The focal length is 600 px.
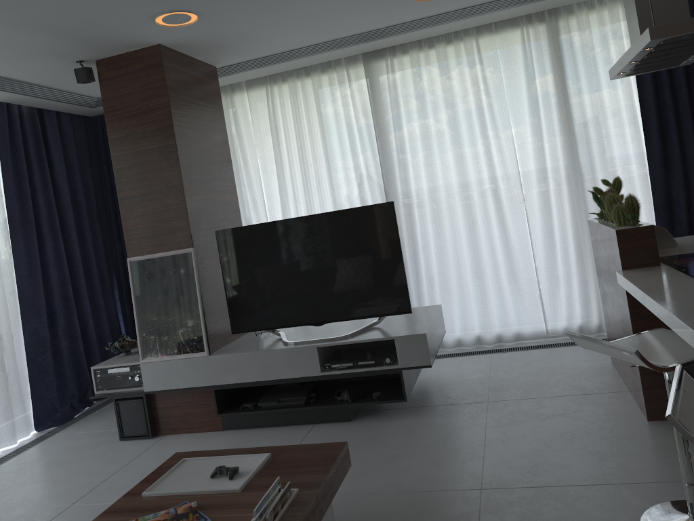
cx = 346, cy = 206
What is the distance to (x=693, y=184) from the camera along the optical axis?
4.42m

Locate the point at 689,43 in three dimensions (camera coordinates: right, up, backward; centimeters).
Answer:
(166, 79, -290)

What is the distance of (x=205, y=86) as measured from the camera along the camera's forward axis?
14.6 feet

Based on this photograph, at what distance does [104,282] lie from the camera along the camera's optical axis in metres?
5.53

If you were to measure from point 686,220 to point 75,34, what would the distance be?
4336 millimetres

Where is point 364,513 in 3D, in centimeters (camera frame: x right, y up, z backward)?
(8, -130, -254)

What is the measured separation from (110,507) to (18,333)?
2.86 metres

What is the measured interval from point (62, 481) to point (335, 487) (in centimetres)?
209

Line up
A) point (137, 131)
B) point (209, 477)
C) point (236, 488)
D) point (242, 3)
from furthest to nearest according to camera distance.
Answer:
1. point (137, 131)
2. point (242, 3)
3. point (209, 477)
4. point (236, 488)

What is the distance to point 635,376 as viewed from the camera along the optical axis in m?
3.12

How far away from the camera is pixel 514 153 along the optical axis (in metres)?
4.78

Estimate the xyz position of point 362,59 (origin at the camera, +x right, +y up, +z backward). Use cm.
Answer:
(13, 126, -512)

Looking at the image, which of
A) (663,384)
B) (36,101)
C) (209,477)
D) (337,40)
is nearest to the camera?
(209,477)

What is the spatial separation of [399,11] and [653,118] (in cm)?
207

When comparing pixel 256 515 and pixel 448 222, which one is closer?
pixel 256 515

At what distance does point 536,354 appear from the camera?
14.6ft

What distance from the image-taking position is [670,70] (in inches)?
174

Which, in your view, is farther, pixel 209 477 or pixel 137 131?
pixel 137 131

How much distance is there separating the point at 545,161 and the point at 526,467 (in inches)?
103

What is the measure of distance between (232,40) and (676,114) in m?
3.26

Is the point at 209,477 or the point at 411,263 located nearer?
the point at 209,477

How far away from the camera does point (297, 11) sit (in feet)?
12.2

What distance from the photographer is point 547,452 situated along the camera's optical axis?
2.82 m
